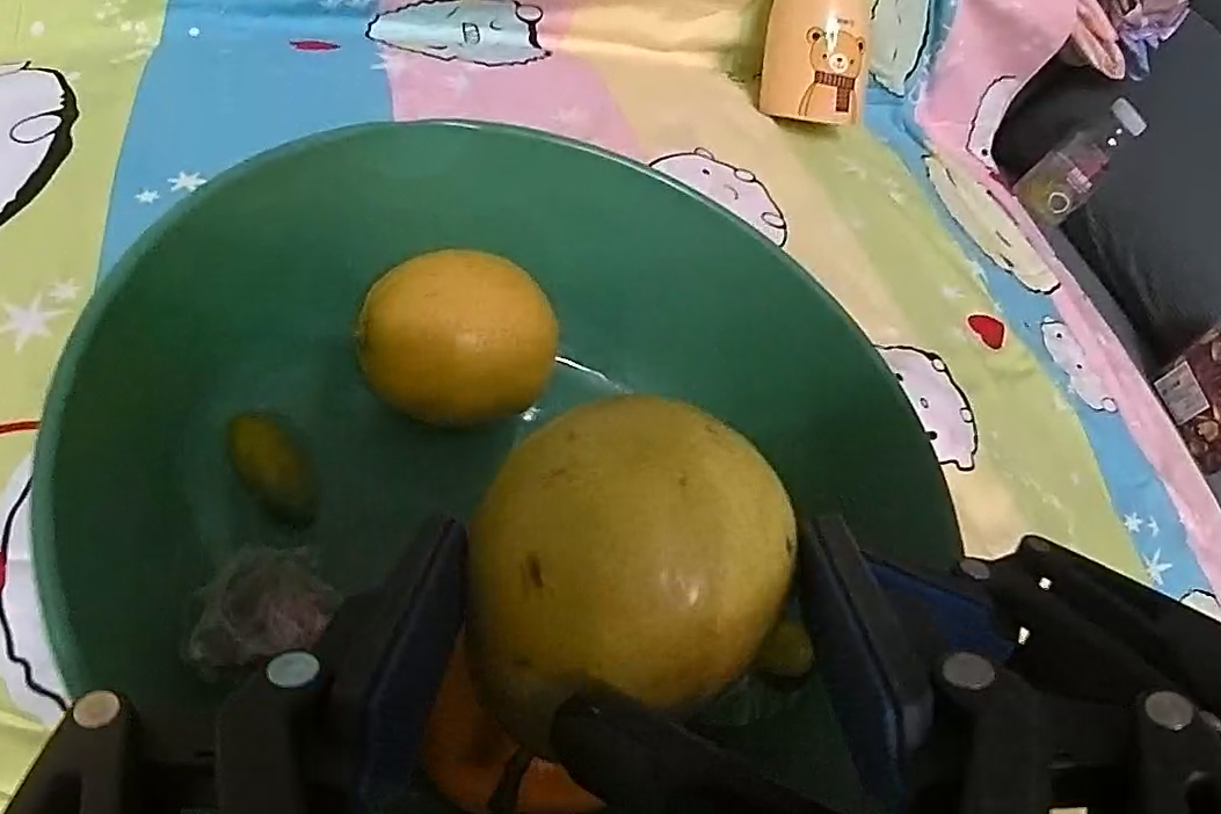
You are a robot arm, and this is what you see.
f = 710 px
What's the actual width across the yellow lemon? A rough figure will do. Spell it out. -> six centimetres
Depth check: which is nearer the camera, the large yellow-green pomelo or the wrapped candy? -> the large yellow-green pomelo
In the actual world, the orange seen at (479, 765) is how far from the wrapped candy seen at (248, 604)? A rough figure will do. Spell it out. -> six centimetres
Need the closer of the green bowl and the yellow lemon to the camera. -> the green bowl
